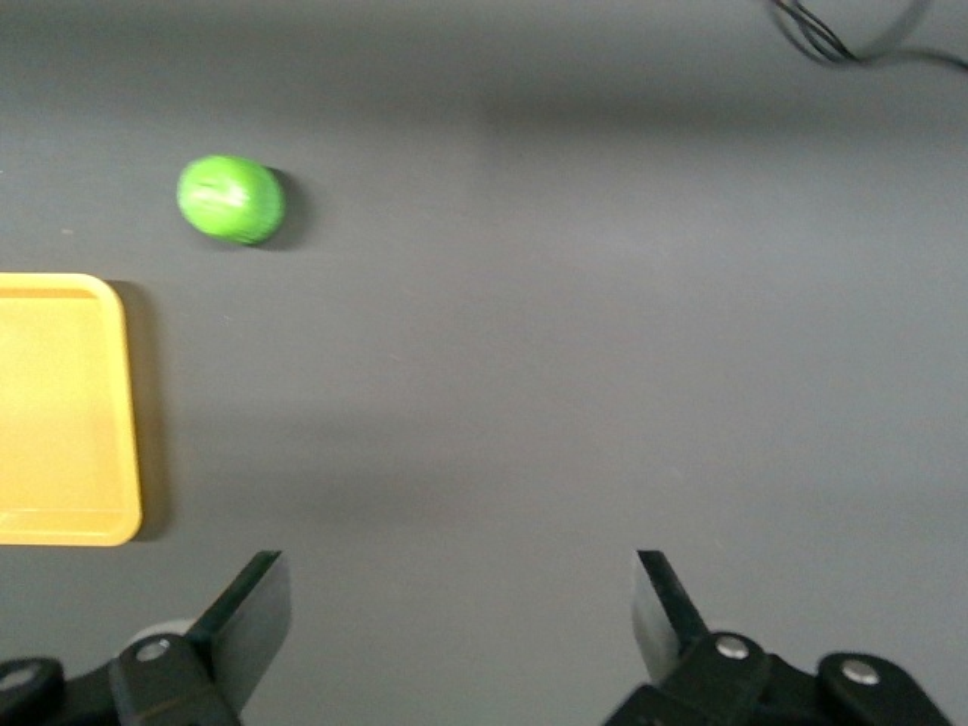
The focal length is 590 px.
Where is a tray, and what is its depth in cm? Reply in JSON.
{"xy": [61, 409], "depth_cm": 57.9}
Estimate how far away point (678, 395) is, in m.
0.554
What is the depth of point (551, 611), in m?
0.594
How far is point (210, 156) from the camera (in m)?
0.482
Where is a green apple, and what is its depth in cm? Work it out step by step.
Pixel: (230, 200)
Edge pixels: (224, 241), (238, 158)
Apparent size = √((238 - 224)² + (241 - 158)²) = 84 px
Physical size ≈ 7.0 cm
Distance from the camera = focal length × physical size / apparent size = 590 × 7.0 / 84 = 49.2 cm
